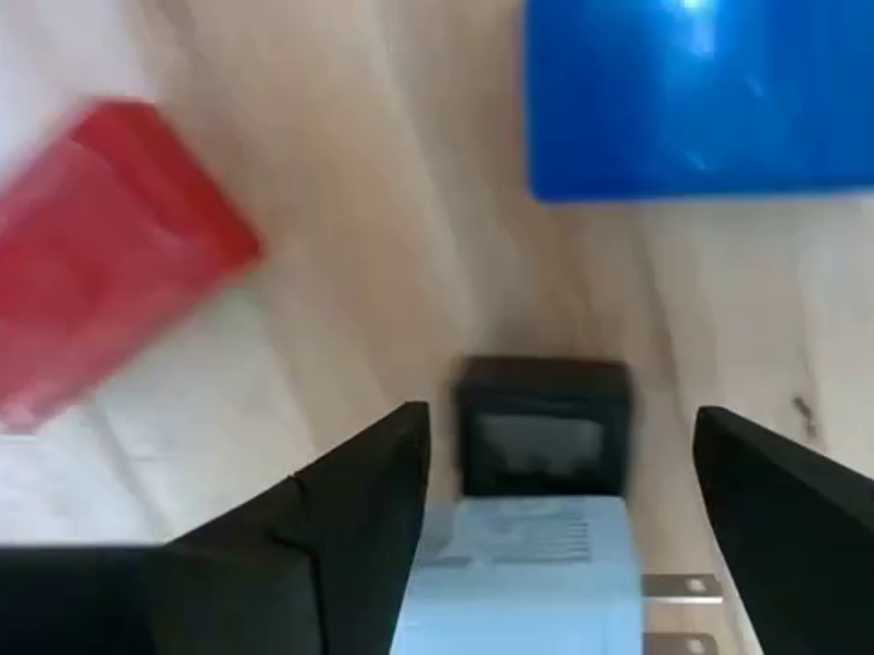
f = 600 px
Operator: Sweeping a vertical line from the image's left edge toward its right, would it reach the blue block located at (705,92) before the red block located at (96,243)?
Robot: no
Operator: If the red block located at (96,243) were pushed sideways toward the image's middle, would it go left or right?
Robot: right
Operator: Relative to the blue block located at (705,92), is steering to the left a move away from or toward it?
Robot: away from
